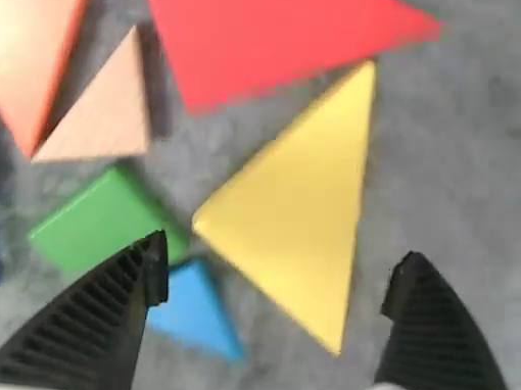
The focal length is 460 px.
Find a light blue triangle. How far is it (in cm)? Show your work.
Location: (195, 310)
Edge pixels: (161, 332), (223, 305)
Size in the image = √((223 - 161)² + (332 - 305)²) = 68 px
Actual size ≈ 2.2 cm
Distance = focal length × actual size / size in the image = 460 × 2.2 / 68 = 14.9 cm
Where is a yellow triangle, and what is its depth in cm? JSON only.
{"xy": [296, 193], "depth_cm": 14.0}
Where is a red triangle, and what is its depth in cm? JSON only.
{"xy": [254, 9], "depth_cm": 12.0}
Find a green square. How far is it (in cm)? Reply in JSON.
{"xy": [97, 224], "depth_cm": 14.1}
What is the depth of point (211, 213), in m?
0.143
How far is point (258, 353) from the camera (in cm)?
17.0
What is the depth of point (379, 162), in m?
0.144
